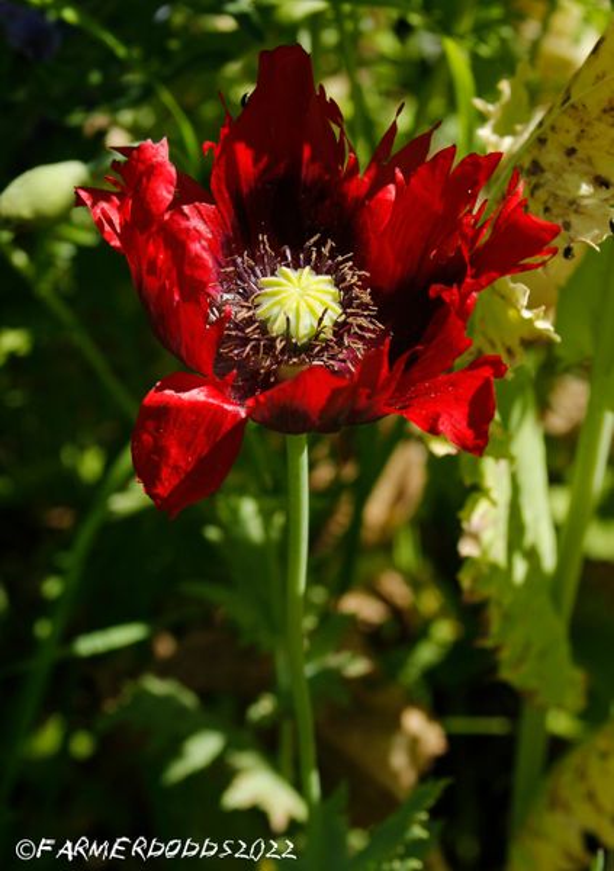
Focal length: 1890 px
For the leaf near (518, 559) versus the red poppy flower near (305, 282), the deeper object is the leaf.
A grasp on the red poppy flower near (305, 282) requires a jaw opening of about 7.9 cm.
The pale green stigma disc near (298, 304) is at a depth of 37.3 cm.
